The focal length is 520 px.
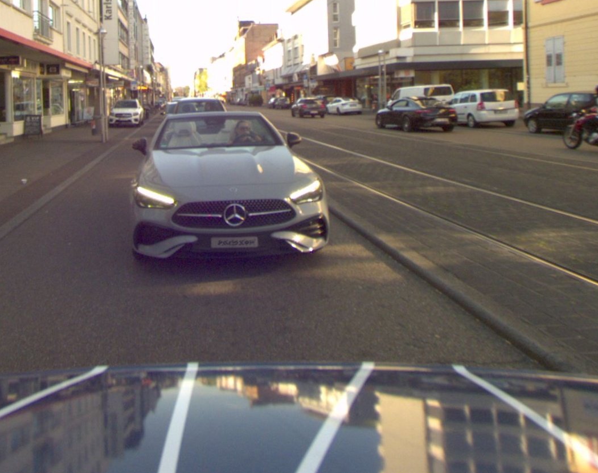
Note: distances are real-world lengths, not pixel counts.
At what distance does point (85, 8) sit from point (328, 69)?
3466 cm

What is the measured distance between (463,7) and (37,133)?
31.3m

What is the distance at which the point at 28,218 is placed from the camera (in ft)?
23.1

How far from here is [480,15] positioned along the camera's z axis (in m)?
38.2

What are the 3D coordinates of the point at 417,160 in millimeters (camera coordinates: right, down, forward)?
(2587, -1791, 12526)

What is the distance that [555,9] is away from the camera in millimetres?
23749

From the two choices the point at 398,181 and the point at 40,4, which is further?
the point at 40,4

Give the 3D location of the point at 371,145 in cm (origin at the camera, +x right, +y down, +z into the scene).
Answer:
(207, -275, 1604)

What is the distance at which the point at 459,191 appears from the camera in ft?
29.8

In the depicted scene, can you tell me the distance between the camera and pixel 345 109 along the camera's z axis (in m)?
40.6

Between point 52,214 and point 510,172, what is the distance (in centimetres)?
852

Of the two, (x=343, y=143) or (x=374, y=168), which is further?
(x=343, y=143)

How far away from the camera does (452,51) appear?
38178 mm

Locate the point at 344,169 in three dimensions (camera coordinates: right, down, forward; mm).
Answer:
(897, -1441, 11324)

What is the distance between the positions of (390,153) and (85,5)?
91.4ft

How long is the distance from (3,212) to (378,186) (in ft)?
20.2

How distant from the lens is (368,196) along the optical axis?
8.59 m

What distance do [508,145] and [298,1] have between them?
58864mm

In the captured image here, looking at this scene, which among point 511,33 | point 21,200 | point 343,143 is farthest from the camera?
point 511,33

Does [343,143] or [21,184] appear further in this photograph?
[343,143]

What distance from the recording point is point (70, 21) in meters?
27.1

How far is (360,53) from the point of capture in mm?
46947

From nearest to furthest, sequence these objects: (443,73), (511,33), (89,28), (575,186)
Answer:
(575,186) < (89,28) < (511,33) < (443,73)
